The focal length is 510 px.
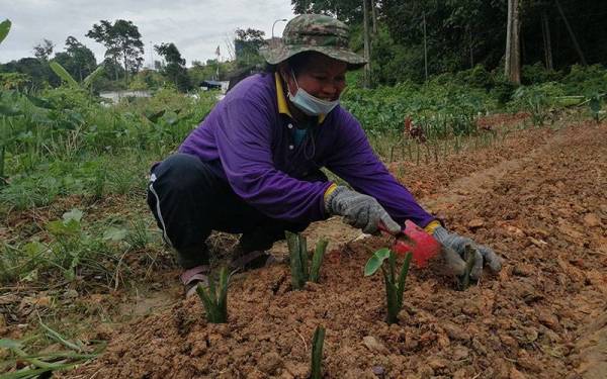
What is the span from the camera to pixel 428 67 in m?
22.0

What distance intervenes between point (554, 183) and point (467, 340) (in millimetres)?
2240

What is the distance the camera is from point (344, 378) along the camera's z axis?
1130 millimetres

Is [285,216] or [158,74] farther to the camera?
[158,74]

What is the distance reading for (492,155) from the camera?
4.69 metres

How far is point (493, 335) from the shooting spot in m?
1.33

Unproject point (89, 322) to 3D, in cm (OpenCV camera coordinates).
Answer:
(-75, 47, 180)

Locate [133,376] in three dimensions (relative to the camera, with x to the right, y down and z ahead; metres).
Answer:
(-0.40, 0.43, 1.18)

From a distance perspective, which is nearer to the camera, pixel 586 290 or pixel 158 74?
pixel 586 290

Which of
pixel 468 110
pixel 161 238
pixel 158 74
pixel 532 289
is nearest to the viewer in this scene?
pixel 532 289

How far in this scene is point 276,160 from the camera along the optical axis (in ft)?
6.92

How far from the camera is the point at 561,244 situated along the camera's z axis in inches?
82.4

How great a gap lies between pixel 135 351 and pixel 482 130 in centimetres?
624

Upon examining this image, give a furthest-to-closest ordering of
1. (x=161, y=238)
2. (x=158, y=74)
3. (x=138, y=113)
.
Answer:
(x=158, y=74), (x=138, y=113), (x=161, y=238)

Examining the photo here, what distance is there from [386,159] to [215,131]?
10.7ft

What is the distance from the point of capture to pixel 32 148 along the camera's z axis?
3906 mm

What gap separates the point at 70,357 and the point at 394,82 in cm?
2405

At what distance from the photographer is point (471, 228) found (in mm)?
2377

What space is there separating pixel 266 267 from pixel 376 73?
2430 centimetres

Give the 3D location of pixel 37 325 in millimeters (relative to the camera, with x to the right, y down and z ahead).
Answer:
(-923, 475, 1773)

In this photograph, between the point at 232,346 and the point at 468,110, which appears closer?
the point at 232,346

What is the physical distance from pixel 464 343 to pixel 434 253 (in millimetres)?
456

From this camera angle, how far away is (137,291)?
2.06 meters
